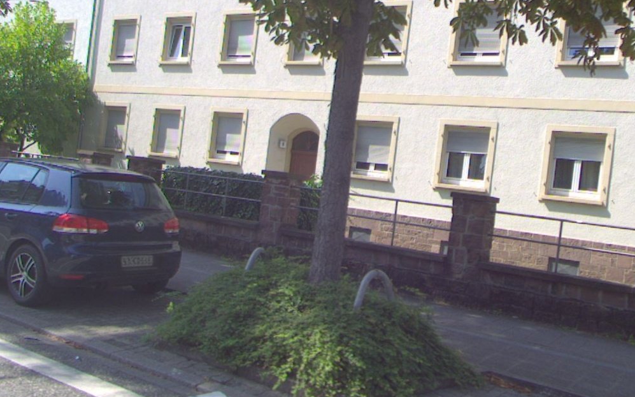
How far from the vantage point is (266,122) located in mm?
19112

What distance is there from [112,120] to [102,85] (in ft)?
4.29

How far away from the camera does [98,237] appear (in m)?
6.65

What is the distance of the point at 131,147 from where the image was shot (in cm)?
2258

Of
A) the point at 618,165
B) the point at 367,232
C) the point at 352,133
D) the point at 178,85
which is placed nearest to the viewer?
the point at 352,133

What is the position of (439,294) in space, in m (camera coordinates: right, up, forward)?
(1.79, -1.34, 9.04)

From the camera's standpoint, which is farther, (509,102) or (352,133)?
(509,102)

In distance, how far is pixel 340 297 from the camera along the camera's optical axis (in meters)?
5.29

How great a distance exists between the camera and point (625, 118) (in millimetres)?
13247

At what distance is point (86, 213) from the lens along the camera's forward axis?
6.63 metres

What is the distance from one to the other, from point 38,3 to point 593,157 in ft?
62.4

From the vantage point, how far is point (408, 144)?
16302 millimetres

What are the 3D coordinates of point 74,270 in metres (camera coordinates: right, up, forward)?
(-2.39, -0.69, 6.50)

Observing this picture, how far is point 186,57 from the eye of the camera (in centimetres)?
2126

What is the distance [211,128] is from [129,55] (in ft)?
17.0

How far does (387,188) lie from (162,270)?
33.1 feet

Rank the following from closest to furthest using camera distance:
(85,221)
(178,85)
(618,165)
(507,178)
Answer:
(85,221) → (618,165) → (507,178) → (178,85)

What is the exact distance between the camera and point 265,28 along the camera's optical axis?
5.82 meters

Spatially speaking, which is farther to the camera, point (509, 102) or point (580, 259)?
point (509, 102)

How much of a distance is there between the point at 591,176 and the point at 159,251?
1061cm

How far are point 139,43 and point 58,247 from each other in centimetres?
1744

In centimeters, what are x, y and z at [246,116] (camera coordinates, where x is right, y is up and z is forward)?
(-213, 240, 1954)

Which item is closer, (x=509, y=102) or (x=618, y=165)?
(x=618, y=165)
